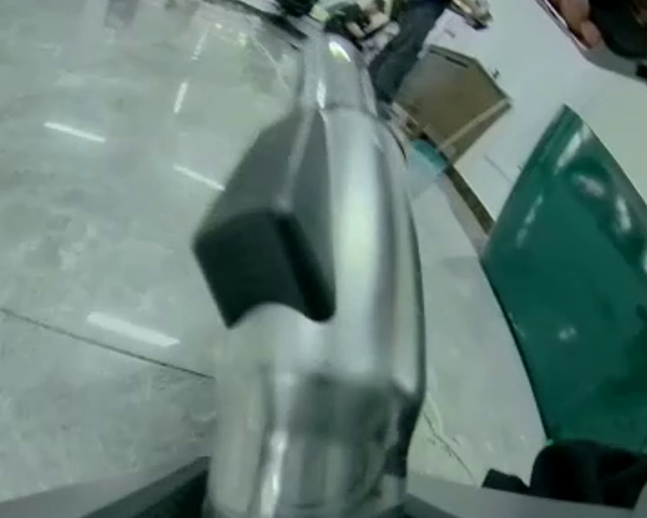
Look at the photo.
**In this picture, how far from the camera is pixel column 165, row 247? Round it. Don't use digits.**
Nine inches.

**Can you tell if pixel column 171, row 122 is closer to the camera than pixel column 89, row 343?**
No.

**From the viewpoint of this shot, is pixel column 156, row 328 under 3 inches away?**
No.

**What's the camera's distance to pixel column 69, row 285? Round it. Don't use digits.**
Six inches.

